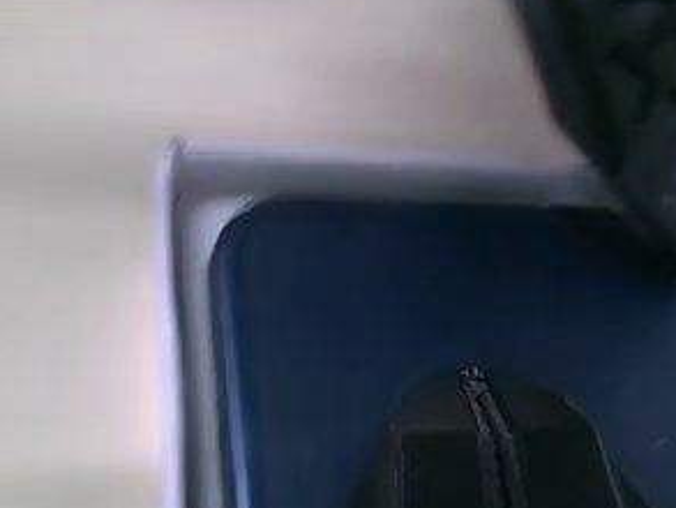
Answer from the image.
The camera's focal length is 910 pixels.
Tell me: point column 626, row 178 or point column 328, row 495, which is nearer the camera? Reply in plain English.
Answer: Closer: point column 328, row 495
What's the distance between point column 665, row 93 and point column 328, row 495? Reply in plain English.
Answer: roughly 65 mm
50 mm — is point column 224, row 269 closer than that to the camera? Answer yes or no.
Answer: no
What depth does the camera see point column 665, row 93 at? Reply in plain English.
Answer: Roughly 113 mm.
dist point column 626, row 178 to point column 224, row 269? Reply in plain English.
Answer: approx 51 mm
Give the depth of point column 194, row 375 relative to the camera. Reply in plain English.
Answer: It's about 104 mm away.
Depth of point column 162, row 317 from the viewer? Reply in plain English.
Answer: 109 mm, roughly.
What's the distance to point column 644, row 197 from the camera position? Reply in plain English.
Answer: I'd estimate 116 mm.
